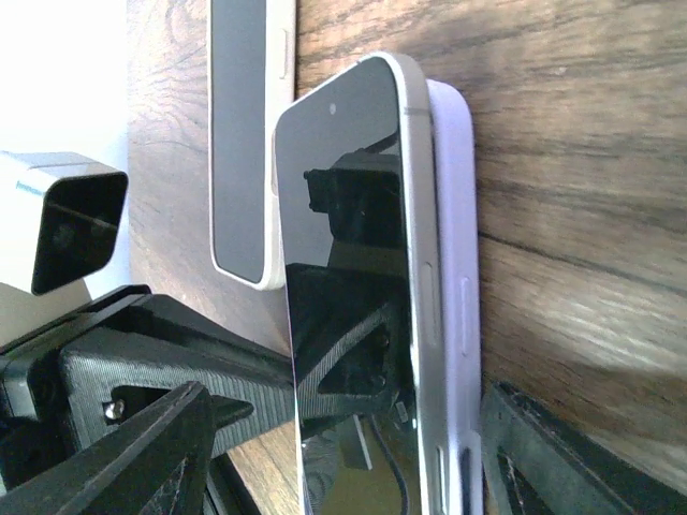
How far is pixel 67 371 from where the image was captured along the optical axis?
13.8 centimetres

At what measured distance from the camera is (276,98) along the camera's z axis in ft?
0.540

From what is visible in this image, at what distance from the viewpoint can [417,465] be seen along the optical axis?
9.1 cm

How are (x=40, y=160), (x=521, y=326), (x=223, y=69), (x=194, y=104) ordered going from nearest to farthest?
(x=521, y=326) < (x=40, y=160) < (x=223, y=69) < (x=194, y=104)

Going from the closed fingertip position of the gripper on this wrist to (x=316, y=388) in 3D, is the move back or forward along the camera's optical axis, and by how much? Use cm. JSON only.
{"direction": "forward", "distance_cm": 3.2}

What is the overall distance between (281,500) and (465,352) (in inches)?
6.19

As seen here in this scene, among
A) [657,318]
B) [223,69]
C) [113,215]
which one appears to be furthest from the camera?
[223,69]

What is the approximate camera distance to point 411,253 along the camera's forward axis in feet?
0.283

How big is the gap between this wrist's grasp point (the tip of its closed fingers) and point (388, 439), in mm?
13

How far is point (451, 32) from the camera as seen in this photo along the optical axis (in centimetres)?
10.3

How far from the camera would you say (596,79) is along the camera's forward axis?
77 millimetres

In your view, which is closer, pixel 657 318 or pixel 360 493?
pixel 657 318

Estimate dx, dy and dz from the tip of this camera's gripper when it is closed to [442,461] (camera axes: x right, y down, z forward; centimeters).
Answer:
(2.1, 1.0, -0.4)

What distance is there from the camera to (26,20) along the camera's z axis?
0.490 m

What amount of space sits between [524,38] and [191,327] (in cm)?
15.0

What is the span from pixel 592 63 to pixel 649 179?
0.080ft

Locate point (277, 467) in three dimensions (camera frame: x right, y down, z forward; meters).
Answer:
(-0.031, 0.102, 0.202)

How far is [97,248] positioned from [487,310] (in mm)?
142

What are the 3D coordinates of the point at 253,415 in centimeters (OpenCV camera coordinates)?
(-3.2, 5.8, 15.2)

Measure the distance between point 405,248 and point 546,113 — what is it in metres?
0.040

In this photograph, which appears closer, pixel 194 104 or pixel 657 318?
pixel 657 318

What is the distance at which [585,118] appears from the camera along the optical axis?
3.09 inches

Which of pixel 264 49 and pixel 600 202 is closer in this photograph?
pixel 600 202

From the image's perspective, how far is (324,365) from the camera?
121mm

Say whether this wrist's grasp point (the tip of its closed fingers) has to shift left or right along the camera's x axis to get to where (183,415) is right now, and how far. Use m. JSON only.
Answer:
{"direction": "left", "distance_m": 0.033}

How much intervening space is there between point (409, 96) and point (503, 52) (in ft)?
0.087

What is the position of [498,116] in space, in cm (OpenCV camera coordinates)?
(3.5, -3.2, 9.4)
